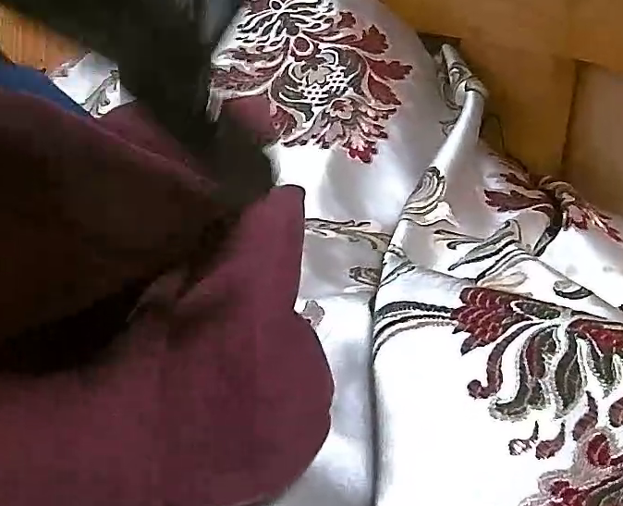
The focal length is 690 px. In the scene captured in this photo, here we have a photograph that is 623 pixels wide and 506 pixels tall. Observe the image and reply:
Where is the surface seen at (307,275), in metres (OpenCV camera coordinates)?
(-0.002, 0.009, 0.279)

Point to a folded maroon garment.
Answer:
(25, 397)

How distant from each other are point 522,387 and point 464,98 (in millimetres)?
310

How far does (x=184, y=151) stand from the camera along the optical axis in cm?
14.3

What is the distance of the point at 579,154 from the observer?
0.427 metres

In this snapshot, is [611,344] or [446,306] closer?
[611,344]

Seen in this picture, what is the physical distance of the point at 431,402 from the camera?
0.172m

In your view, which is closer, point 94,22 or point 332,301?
point 94,22

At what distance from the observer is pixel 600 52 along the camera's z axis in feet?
1.235

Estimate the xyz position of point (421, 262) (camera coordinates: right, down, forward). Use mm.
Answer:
(48, 3, 298)

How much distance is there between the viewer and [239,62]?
0.464 m

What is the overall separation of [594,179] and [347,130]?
16.1 cm

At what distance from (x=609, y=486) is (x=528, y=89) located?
360mm

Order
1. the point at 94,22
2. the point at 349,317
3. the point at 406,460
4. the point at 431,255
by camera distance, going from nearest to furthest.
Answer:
the point at 94,22, the point at 406,460, the point at 349,317, the point at 431,255

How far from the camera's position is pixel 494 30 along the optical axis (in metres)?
0.471

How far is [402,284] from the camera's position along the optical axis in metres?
0.222

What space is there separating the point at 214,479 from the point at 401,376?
58 millimetres

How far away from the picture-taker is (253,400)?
191 mm
